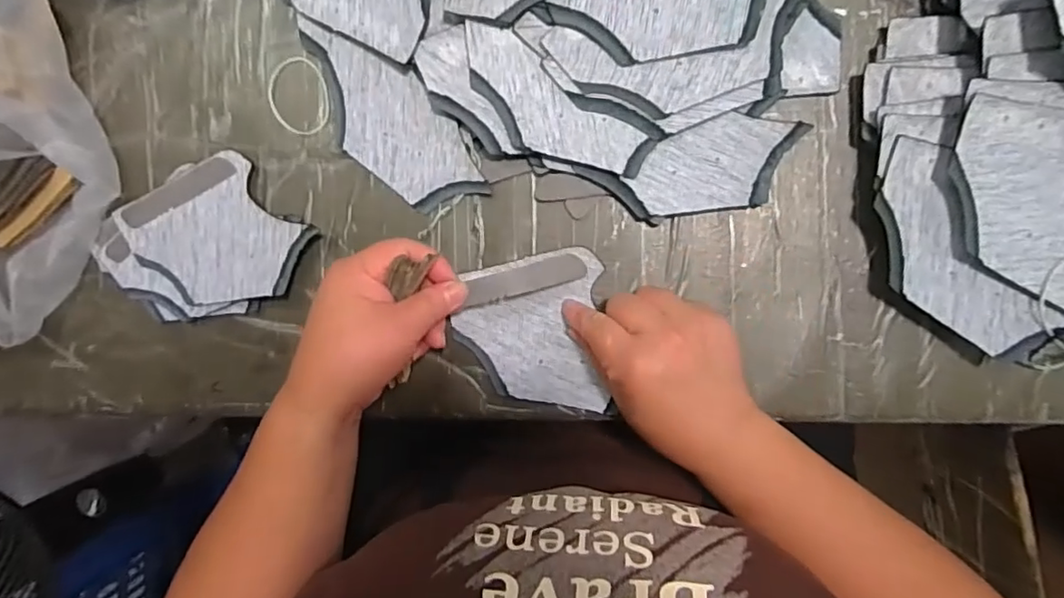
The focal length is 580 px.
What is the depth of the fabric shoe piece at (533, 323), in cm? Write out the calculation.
Edge pixels: (577, 246), (577, 409)
Actual size ≈ 10.9 cm
Apparent size = 409 − 246 = 163 px
Distance from the camera = focal length × actual size ÷ apparent size = 580 × 10.9 ÷ 163 = 38.8 cm
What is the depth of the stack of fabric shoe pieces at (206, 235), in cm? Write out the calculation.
Edge pixels: (118, 286), (249, 160)
Actual size ≈ 13.0 cm
Apparent size = √((249 − 118)² + (286 − 160)²) = 182 px
Distance from the camera = focal length × actual size ÷ apparent size = 580 × 13.0 ÷ 182 = 41.4 cm
